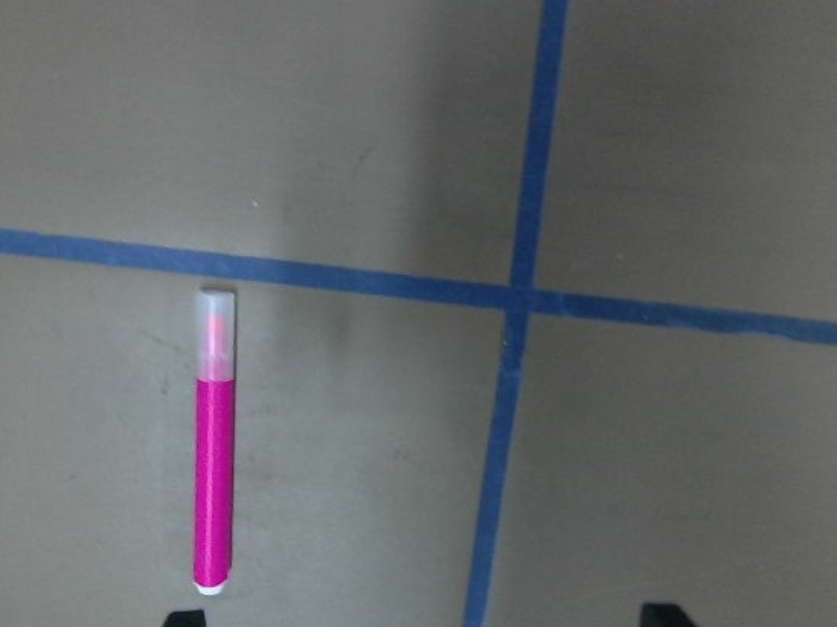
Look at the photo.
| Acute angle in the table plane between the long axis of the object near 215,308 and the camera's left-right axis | 85° |
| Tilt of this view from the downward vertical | 10° |
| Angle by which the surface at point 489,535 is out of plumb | 90° |
